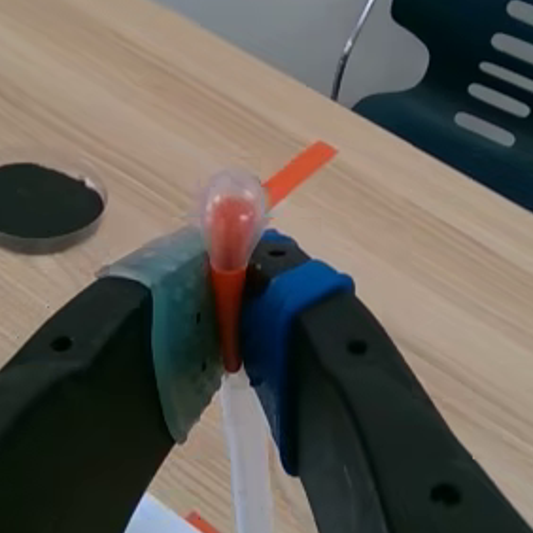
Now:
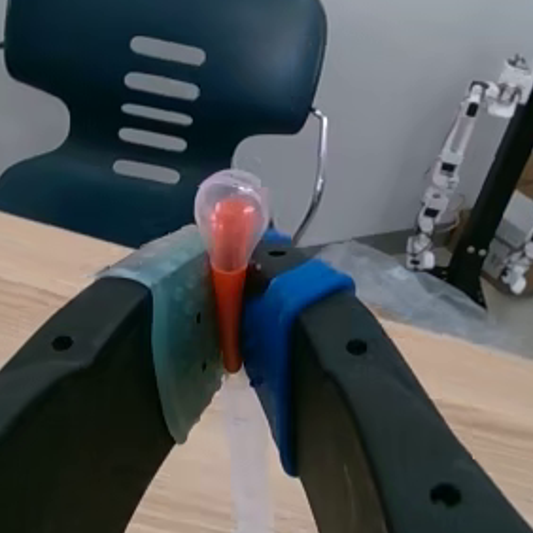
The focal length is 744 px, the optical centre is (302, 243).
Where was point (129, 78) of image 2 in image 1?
[496, 38]
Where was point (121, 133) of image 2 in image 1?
[471, 88]
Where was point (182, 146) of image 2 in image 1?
[525, 112]
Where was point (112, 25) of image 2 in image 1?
out of view
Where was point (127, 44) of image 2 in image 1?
[504, 6]
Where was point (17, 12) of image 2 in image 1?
out of view
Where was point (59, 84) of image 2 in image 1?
[429, 31]
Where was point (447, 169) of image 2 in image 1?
out of view
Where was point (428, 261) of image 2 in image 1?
out of view
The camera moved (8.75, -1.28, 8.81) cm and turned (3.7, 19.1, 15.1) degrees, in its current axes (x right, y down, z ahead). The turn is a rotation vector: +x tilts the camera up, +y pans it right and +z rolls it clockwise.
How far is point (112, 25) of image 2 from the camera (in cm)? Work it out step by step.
In image 1: out of view, so can't triangulate
Estimated depth ≈ 104.9 cm
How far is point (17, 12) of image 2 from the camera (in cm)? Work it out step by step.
In image 1: out of view, so can't triangulate
Estimated depth ≈ 100.8 cm
